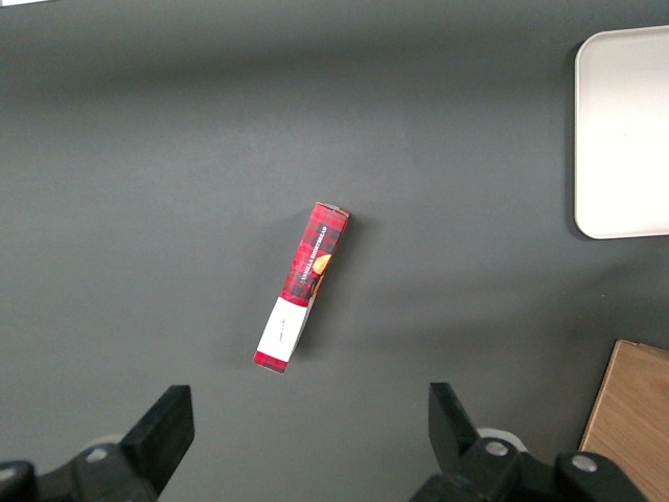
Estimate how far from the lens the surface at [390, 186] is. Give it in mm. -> About 545 millimeters from the camera.
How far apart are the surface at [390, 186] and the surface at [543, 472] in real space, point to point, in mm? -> approx 470 millimeters
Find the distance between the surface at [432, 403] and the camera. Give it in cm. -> The depth is 13.5 centimeters.
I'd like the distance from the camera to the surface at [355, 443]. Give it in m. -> Close to 0.591 meters.
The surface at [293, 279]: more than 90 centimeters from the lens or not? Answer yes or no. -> no
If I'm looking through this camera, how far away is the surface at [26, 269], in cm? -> Depth: 57.3 centimeters.
